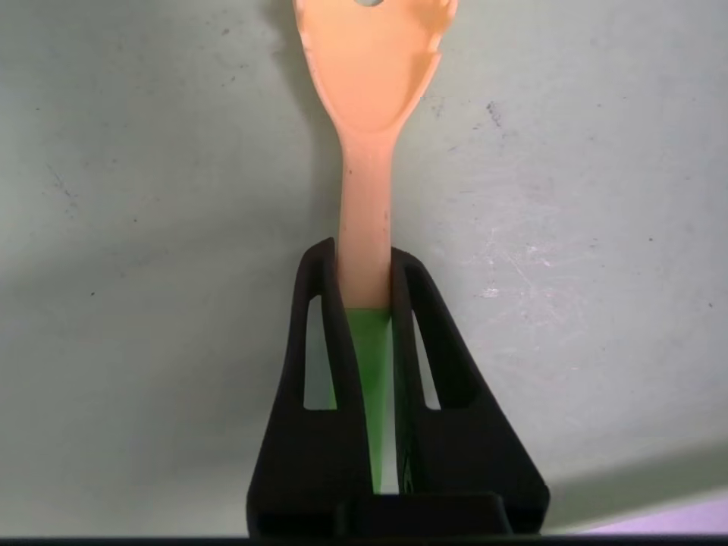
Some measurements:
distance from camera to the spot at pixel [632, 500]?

It's about 146 mm away.

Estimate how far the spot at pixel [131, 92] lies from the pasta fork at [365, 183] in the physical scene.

63 mm or so.

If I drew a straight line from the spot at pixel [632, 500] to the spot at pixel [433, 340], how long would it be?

~95 mm

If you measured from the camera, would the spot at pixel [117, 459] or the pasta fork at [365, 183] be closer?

The nearer one is the pasta fork at [365, 183].

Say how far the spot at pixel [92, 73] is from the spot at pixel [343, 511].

Looks like 115 mm.

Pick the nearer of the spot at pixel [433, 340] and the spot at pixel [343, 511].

I'd say the spot at pixel [343, 511].

